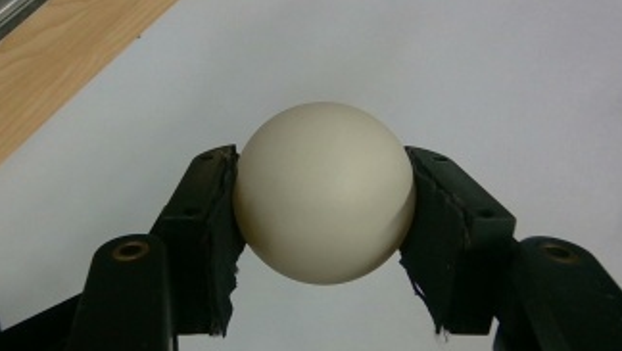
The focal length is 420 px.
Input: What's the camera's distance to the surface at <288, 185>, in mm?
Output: 85 millimeters
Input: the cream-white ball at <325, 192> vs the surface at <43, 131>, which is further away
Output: the surface at <43, 131>
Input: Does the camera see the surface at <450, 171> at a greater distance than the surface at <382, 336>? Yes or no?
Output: no
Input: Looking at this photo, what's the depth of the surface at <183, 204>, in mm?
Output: 79 millimeters
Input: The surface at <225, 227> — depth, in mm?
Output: 86 millimeters
